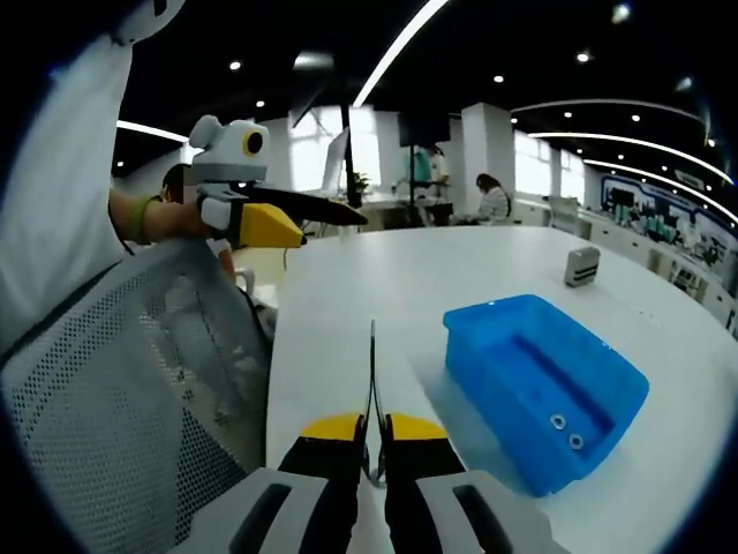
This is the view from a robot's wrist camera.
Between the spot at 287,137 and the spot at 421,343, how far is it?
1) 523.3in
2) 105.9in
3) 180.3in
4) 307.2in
3)
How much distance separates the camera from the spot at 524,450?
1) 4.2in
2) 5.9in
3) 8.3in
1)
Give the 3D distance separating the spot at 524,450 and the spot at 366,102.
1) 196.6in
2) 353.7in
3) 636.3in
1)
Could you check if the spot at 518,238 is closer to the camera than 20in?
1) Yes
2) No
2)
